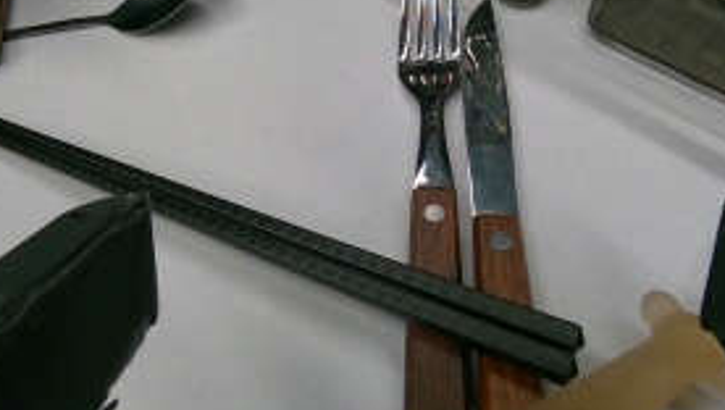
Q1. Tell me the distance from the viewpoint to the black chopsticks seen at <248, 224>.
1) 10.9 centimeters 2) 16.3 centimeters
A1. 2

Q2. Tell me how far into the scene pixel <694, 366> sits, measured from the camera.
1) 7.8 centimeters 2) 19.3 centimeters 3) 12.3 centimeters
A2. 3

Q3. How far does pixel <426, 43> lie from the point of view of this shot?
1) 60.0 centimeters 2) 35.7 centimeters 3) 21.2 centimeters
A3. 3

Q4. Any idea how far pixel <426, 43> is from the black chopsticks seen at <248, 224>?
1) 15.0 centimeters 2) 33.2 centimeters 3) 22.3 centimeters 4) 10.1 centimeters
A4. 4

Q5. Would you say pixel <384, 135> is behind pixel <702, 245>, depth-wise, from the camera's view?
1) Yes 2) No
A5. 1

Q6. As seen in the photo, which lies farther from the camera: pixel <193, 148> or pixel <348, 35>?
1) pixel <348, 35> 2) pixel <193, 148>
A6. 1

